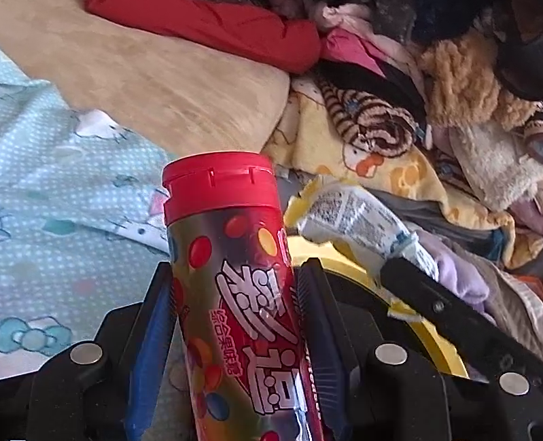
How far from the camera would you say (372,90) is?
32.99 inches

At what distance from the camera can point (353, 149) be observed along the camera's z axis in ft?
2.848

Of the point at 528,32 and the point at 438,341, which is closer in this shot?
the point at 438,341

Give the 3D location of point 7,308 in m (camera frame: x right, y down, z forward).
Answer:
(-0.165, 0.060, 0.225)

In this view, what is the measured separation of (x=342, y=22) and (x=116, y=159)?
0.659 meters

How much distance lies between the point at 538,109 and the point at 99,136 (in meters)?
0.857

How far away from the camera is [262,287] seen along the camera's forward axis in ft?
0.343

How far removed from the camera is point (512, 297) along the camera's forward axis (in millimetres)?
807

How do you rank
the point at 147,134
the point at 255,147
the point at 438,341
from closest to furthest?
the point at 438,341 < the point at 147,134 < the point at 255,147

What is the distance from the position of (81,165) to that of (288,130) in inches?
23.19

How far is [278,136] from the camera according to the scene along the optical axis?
88.0cm

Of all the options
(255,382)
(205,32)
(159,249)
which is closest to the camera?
(255,382)

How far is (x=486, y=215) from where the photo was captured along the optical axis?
93.2 centimetres

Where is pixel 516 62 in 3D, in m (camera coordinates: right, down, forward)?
(0.492, -0.292, 0.679)

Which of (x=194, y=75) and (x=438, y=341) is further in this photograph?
(x=194, y=75)

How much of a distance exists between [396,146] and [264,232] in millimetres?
806

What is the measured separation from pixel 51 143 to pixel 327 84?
68.4 cm

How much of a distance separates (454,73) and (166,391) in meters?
0.779

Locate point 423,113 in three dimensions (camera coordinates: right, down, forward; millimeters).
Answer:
(336, -226, 854)

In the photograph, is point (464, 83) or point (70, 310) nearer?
point (70, 310)

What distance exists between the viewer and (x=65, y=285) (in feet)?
0.859

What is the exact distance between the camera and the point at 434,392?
69mm

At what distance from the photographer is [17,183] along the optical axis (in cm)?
29.4
